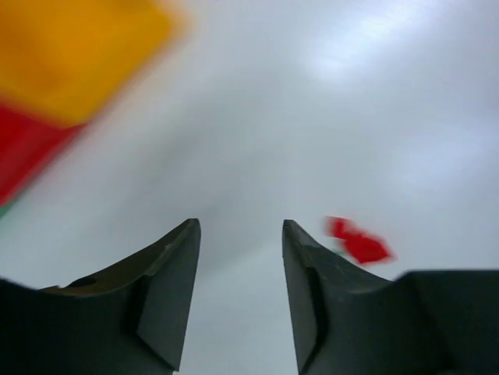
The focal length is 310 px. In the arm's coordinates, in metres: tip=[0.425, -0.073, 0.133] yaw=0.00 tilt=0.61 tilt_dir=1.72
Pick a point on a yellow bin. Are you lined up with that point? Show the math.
Yellow bin: at (68, 51)
Spot straight below the gripper: (260, 169)
Error right in the picture ≈ -0.162 m
Error up in the picture ≈ 0.102 m
Picture right, in the arm's axes = (cos(yaw), sin(yaw)) = (cos(0.00), sin(0.00)) = (1.000, 0.000)
Picture up, in the arm's axes = (-sin(yaw), cos(yaw)) = (0.000, 1.000)
Move = error right × picture right + error up × picture up = -0.162 × (1.000, 0.000) + 0.102 × (0.000, 1.000) = (-0.162, 0.102) m
Target = tip + move = (0.425, -0.073) + (-0.162, 0.102) = (0.263, 0.029) m
Length of the move = √((-0.162)² + 0.102²) = 0.191 m
Lined up (within 0.02 m)? 0.191 ≥ 0.02, so no
